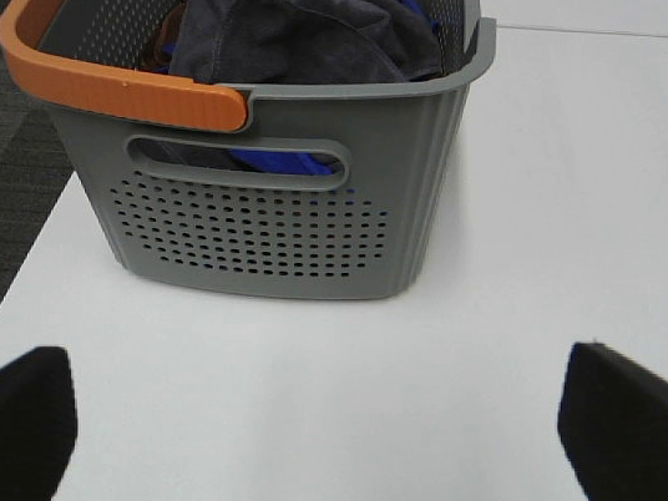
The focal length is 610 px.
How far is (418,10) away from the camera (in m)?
0.56

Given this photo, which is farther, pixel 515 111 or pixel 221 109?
pixel 515 111

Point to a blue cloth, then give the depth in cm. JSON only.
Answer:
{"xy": [283, 161], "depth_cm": 44.7}

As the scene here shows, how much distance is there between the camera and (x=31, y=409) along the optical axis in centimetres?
10.3

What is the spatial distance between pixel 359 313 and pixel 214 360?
10.5 cm

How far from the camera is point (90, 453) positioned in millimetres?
370

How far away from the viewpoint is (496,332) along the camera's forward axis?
16.94 inches

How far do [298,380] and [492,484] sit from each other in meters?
0.13

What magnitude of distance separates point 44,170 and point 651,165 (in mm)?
1433

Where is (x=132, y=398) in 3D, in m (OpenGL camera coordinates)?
(-0.128, -0.093, -0.393)

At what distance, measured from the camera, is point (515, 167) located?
53.9 cm

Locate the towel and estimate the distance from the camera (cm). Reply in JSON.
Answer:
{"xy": [295, 19], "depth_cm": 43.5}

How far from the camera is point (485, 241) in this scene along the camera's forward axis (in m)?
0.48

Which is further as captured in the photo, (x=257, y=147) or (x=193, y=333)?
(x=193, y=333)

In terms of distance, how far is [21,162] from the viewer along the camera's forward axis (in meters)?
1.57

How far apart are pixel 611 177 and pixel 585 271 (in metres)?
0.11

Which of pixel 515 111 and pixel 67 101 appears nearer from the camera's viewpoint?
pixel 67 101

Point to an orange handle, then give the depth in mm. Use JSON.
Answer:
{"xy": [121, 86], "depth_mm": 289}

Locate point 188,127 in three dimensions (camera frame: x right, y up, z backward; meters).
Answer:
(-0.072, 0.061, -0.300)

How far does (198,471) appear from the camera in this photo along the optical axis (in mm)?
365
